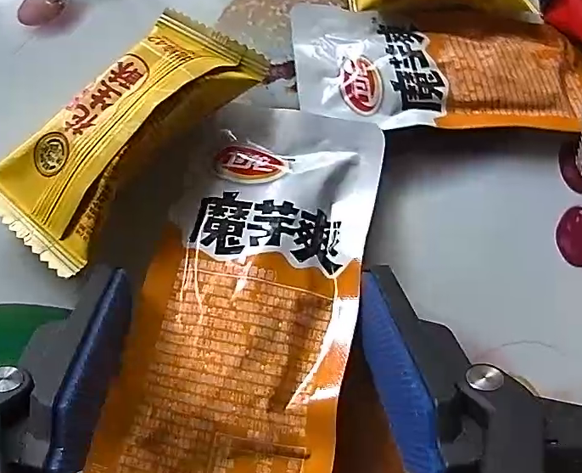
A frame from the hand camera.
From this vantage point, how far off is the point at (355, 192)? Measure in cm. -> 14
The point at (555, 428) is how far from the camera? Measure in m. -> 0.08
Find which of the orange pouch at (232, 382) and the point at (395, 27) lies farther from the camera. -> point at (395, 27)
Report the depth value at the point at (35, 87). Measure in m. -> 0.14
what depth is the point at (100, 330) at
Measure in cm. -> 10
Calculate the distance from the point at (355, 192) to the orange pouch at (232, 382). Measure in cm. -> 6
